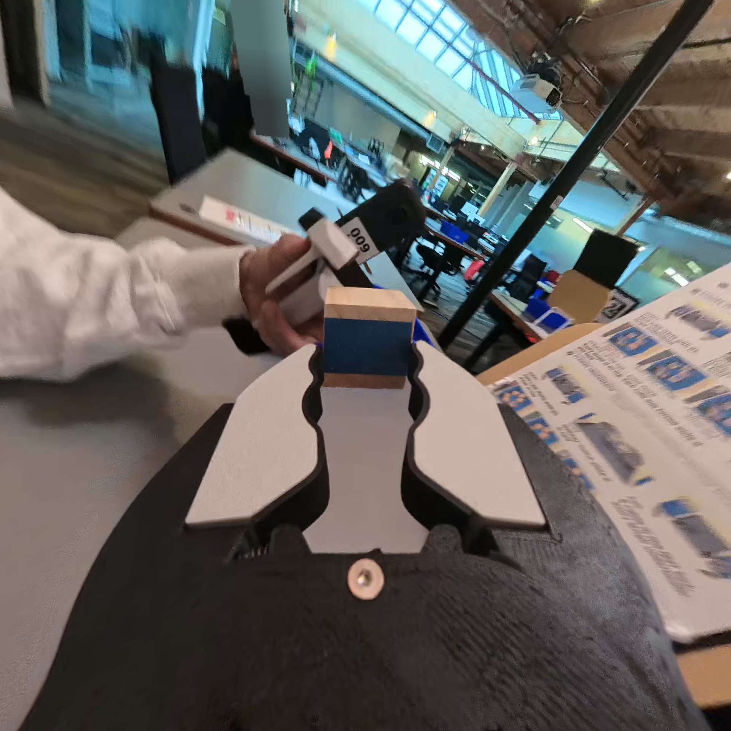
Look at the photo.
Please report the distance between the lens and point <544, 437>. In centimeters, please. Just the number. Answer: 35.6
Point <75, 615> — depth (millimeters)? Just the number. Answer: 49
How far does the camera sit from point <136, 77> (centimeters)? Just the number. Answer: 435.2
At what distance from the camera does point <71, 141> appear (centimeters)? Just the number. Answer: 260.5
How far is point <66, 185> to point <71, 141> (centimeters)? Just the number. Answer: 103.8
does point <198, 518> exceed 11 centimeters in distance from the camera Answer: No
